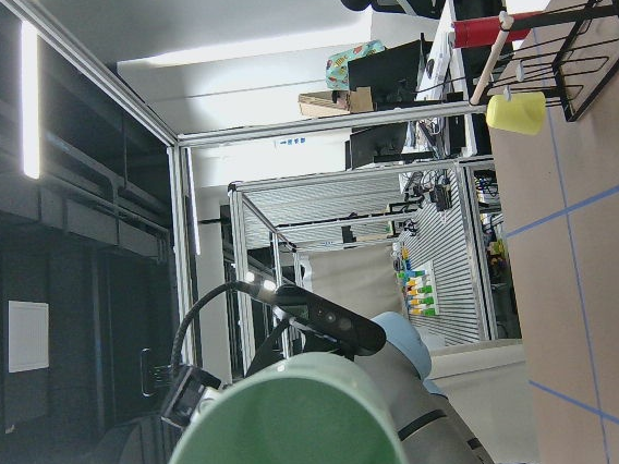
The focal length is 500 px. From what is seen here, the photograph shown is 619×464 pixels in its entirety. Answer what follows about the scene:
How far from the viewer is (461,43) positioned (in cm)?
126.1

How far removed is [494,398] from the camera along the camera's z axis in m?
1.839

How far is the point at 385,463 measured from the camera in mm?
204

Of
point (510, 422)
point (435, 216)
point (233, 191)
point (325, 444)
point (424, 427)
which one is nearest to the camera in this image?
point (325, 444)

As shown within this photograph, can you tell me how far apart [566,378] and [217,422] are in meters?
1.149

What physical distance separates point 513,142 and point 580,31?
406mm

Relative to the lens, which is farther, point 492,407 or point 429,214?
point 429,214

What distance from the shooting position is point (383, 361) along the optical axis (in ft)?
1.710

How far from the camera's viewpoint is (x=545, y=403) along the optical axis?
1.250 metres

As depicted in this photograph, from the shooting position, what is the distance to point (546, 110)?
104.7cm

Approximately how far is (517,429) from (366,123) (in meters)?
1.255

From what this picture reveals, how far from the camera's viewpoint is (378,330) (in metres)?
0.364

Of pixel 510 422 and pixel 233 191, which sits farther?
pixel 233 191

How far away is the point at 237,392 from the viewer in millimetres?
159

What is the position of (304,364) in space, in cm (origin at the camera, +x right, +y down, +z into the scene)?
(-0.2, 4.6, 17.4)

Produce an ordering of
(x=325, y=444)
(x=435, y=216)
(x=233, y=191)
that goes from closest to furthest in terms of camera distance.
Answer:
(x=325, y=444) < (x=233, y=191) < (x=435, y=216)

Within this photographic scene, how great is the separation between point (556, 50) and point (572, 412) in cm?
76.8

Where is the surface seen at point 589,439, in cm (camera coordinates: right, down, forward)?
(58.2, 43.2, 102.0)

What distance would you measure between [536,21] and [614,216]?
0.347 metres

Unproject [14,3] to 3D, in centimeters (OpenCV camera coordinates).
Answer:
(-45.1, -34.9, 78.4)

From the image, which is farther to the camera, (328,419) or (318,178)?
(318,178)

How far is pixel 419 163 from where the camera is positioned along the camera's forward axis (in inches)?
86.31

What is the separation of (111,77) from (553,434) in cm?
131.7
